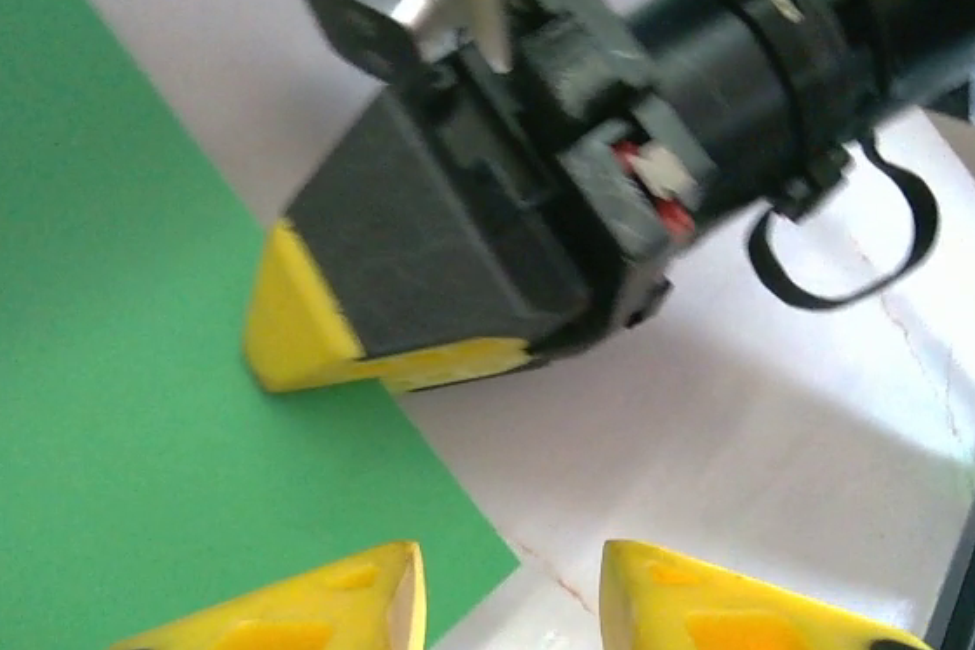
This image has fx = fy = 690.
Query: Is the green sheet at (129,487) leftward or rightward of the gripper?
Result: left
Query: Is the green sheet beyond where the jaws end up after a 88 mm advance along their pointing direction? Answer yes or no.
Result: no
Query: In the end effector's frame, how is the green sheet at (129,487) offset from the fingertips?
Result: left by 87 mm, down by 29 mm and forward by 54 mm
